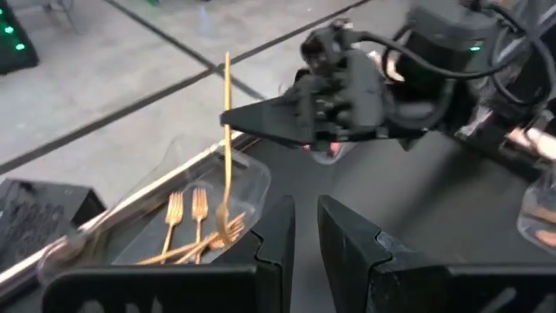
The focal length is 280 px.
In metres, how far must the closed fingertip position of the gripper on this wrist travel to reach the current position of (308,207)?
0.397

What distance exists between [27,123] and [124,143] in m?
0.641

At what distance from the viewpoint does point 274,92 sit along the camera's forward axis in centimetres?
209.9

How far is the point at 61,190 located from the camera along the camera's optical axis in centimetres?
77.7

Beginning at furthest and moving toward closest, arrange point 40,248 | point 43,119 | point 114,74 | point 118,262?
point 114,74 > point 43,119 > point 40,248 > point 118,262

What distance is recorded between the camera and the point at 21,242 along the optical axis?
0.668m

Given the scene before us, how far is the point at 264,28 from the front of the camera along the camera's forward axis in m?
2.800

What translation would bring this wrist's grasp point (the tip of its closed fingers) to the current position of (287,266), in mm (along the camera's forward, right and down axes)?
(-39, -8, 8)

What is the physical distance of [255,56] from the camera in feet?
7.974

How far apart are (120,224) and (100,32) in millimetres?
2712

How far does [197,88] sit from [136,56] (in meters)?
0.677

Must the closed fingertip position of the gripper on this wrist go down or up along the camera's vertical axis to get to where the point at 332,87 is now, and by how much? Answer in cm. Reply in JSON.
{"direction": "up", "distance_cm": 8.0}

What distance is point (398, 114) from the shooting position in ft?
0.862

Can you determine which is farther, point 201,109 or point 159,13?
point 159,13

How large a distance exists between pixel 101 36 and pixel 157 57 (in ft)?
2.062

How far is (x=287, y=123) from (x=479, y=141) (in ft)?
1.921

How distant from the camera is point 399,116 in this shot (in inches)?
10.38

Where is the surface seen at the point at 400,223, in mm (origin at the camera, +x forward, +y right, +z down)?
(491, 209, 113)

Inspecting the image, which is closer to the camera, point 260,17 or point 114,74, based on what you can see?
point 114,74

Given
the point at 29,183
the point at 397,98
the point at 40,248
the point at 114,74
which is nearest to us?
the point at 397,98

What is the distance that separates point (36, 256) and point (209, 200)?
0.808ft

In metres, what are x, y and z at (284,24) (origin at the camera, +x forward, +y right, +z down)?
(2.887, 0.037, -1.385)

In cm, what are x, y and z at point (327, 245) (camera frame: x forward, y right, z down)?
(9.1, 1.5, 2.8)

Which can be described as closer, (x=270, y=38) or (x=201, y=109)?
(x=201, y=109)

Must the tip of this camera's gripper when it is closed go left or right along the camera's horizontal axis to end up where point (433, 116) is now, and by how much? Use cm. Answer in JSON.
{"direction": "right", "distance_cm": 13.9}

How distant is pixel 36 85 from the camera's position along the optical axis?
1.934 meters

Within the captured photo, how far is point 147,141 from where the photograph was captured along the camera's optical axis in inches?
65.90
